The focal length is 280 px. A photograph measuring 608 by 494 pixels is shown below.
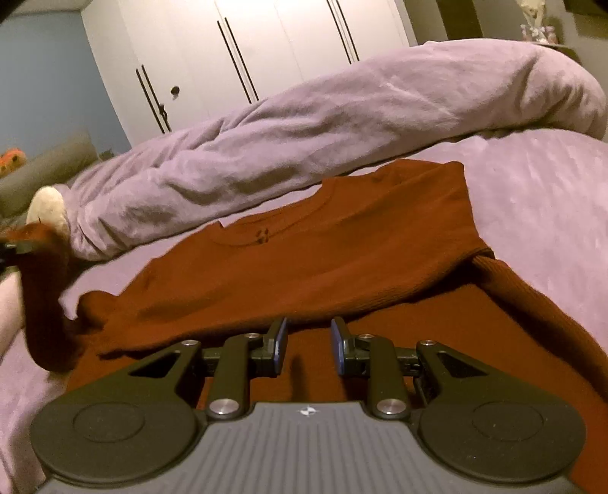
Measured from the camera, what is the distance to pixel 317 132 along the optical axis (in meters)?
0.421

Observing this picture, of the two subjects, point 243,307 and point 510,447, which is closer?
point 510,447

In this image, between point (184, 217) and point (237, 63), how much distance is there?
1848 millimetres

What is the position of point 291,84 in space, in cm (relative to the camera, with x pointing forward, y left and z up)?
(178.3, 14.0, 127.2)

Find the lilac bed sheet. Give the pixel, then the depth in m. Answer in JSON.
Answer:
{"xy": [539, 197], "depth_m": 0.222}

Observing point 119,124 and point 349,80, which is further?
point 119,124

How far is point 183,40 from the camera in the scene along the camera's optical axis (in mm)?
1519

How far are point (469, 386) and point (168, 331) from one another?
0.786 ft

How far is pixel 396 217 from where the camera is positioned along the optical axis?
0.260 metres

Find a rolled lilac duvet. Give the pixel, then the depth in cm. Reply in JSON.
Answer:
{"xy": [323, 125], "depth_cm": 41.4}

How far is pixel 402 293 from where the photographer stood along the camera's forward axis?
0.595ft

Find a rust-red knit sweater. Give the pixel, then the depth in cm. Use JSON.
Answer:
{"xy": [323, 250], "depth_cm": 26.2}

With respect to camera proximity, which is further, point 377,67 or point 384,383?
point 377,67

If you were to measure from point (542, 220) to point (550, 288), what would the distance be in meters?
0.091

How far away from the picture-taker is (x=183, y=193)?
0.464 m

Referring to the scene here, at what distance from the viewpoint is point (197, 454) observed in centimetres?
4.0

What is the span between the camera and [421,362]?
0.270 feet

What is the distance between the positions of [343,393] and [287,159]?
0.368 metres

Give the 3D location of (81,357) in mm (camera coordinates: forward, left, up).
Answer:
(244, 278, -120)

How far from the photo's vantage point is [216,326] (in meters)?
0.205
